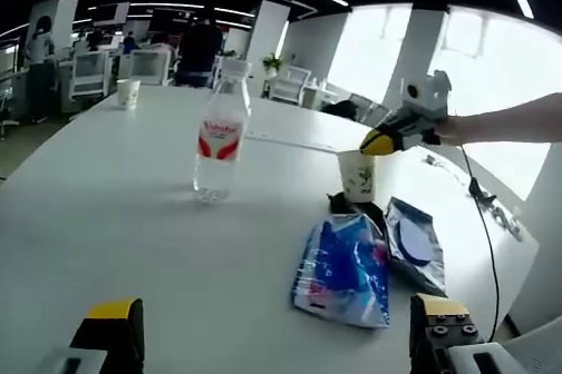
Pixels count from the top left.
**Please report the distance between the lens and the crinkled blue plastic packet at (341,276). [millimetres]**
215 mm

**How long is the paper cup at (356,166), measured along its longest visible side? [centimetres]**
7.9 cm

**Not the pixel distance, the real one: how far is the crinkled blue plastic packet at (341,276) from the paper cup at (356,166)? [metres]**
0.183 m

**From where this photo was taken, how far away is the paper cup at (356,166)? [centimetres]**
33.4 cm

